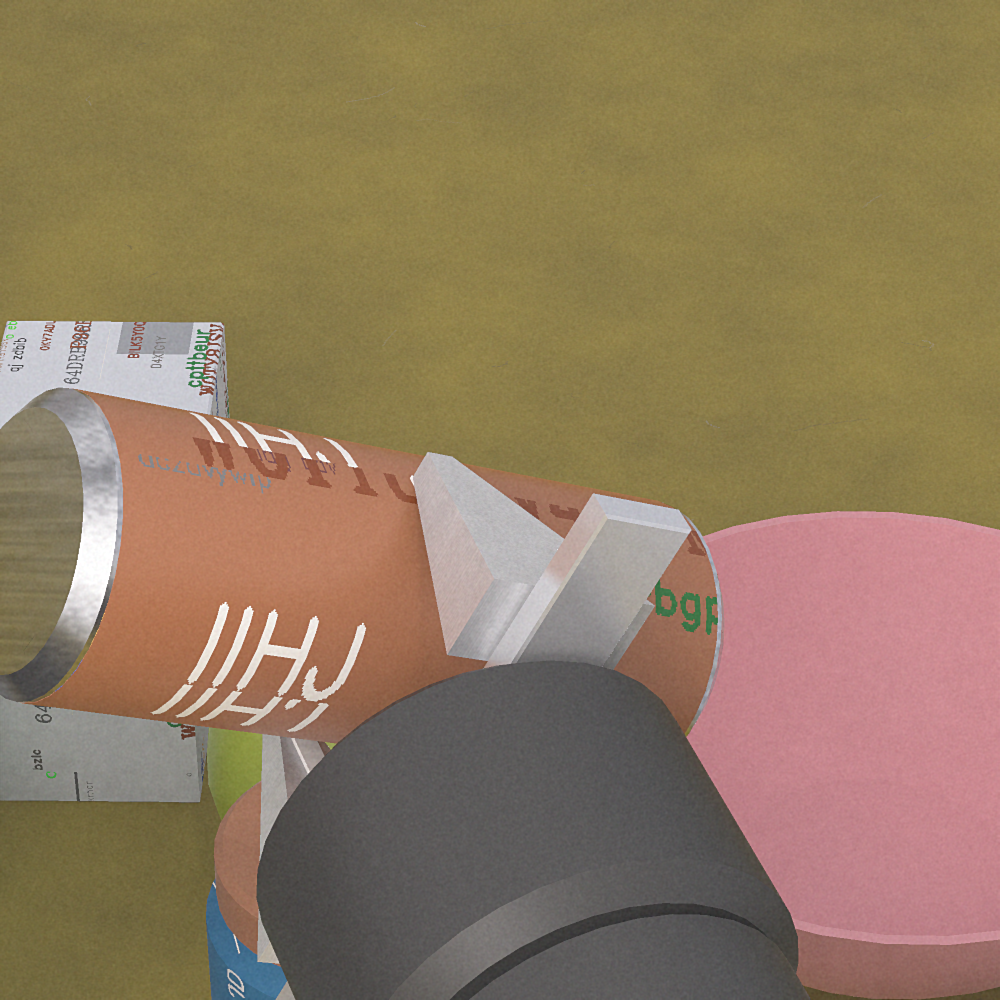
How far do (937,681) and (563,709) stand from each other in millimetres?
395

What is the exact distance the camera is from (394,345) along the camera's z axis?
3.456 ft

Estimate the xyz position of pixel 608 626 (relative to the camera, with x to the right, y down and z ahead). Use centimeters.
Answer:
(1.7, 2.0, 51.7)

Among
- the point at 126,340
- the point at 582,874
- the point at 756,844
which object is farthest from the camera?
the point at 126,340

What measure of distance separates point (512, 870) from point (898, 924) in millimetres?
366

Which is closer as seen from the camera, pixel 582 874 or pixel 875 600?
pixel 582 874

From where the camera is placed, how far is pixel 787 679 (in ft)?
2.89

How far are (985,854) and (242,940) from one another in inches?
9.53

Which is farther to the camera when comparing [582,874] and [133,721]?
[133,721]

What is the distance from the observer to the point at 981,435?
1012 millimetres

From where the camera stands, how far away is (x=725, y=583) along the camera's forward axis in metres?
0.88

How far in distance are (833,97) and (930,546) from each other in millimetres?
353

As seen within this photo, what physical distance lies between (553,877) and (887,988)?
30.7 cm

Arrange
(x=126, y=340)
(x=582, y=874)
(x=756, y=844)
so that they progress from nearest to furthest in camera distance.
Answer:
(x=582, y=874), (x=756, y=844), (x=126, y=340)

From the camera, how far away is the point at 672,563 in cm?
58.4

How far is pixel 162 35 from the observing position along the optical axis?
1231mm

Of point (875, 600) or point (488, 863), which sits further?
point (875, 600)

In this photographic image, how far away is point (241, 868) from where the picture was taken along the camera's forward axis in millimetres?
687

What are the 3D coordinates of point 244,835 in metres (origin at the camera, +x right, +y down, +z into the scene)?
(-0.055, 0.073, 0.696)

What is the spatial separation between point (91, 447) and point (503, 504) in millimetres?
71

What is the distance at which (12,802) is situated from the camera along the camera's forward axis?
2.847 ft

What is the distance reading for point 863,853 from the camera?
0.85 m

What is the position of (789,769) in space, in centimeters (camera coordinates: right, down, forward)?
(7.8, 7.3, 87.1)
